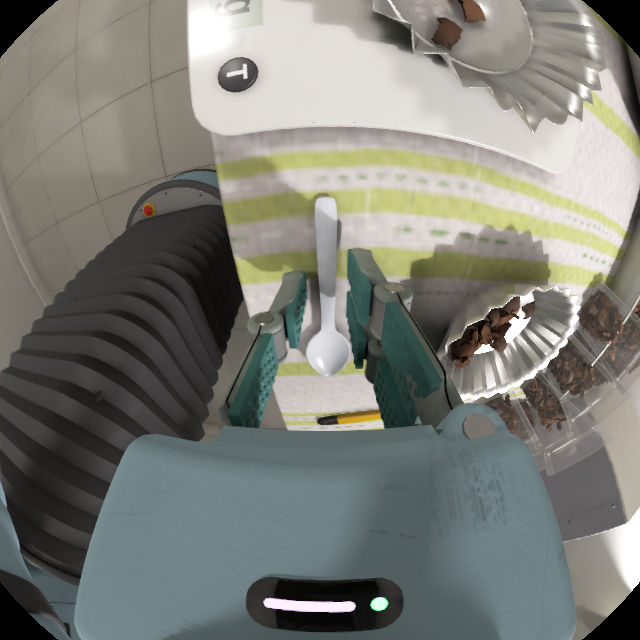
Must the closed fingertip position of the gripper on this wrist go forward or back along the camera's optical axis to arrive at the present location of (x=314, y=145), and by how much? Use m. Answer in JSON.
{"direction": "back", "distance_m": 0.025}

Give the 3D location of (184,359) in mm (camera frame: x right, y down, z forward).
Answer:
(-221, 64, 362)

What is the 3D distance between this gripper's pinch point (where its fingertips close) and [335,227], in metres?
0.04

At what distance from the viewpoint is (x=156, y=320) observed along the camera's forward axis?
303mm

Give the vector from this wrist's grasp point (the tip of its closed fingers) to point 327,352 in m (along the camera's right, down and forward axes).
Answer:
(0.003, 0.038, 0.079)

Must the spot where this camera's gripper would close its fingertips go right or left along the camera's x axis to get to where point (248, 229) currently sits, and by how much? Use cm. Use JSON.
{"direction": "left", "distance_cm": 4.6}

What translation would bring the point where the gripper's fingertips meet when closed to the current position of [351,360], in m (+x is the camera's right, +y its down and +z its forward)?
(0.025, 0.047, 0.091)

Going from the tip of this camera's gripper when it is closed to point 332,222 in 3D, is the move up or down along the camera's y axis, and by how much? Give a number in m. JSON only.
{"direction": "up", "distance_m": 0.043}

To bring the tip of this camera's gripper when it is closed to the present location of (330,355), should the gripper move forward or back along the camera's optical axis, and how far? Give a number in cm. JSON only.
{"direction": "forward", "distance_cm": 8.1}

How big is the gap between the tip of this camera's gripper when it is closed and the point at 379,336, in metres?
0.04

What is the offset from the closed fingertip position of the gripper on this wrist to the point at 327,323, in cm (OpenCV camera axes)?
(0.2, 1.3, 4.6)

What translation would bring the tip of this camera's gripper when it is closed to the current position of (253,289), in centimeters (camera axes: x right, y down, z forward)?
(-4.9, -1.0, 3.6)

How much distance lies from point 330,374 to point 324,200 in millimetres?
148

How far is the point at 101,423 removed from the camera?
0.576ft

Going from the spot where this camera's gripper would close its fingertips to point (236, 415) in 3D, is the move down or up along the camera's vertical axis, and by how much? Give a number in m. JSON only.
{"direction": "down", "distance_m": 0.036}

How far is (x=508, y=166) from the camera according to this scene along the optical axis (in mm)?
103

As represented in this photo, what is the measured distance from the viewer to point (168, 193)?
1.804ft

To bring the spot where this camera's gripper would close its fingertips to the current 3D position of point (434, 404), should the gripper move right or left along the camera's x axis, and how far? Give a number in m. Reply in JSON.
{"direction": "right", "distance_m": 0.023}
